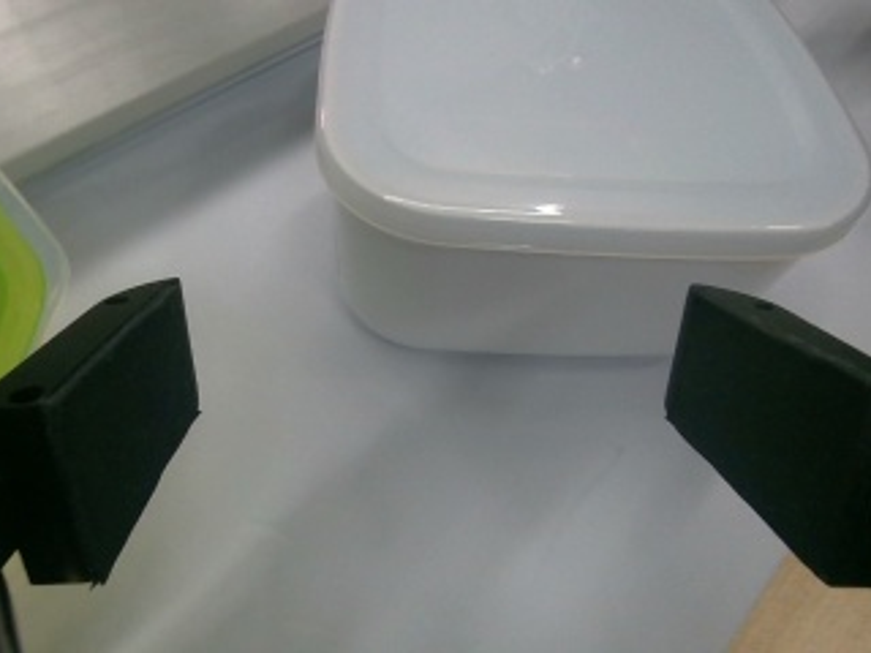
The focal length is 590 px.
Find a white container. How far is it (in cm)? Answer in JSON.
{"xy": [551, 205], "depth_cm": 12.8}
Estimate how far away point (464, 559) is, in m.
0.144
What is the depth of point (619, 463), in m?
0.161
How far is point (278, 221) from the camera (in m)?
0.200
